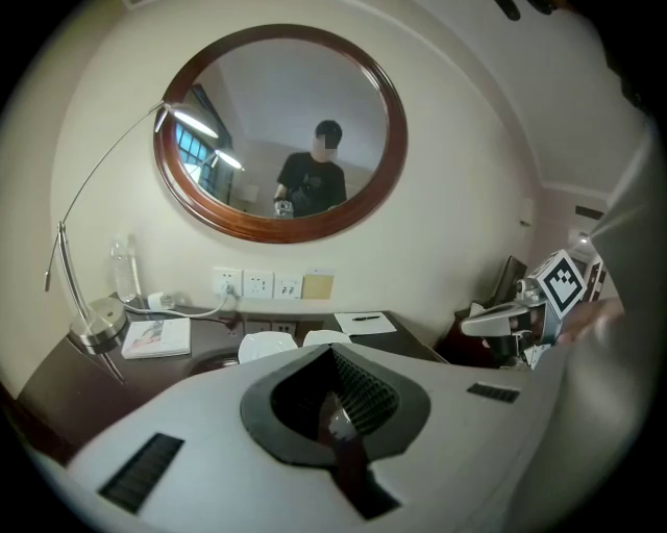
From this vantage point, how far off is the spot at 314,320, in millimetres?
519
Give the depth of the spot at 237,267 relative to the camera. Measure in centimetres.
43.2
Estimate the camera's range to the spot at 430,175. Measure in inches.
20.9
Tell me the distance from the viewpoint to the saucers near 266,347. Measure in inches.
13.7
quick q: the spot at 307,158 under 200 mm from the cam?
No.
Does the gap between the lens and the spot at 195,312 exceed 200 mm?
Yes.
